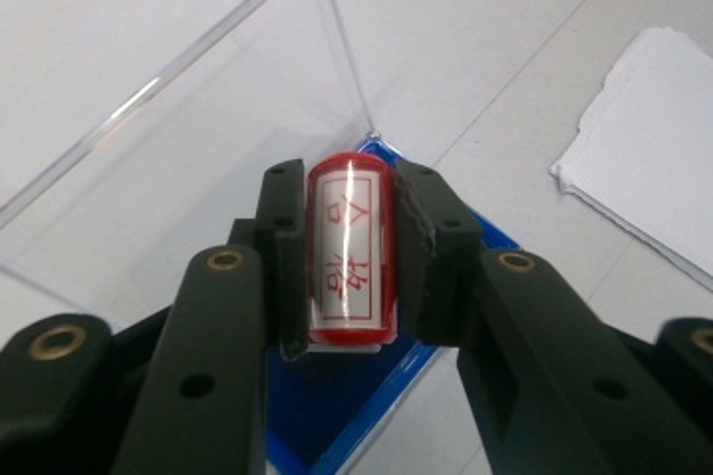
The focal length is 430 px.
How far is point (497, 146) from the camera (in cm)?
21.4
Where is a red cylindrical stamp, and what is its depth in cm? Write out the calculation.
Location: (350, 199)
Endpoints: (348, 153), (353, 344)
Span in the image = √((353 - 348)² + (344 - 153)²) = 191 px
Physical span ≈ 4.7 cm
Depth = focal length · physical span / span in the image = 430 · 4.7 / 191 = 10.6 cm
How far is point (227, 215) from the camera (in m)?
0.21
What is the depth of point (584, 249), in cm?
19.7
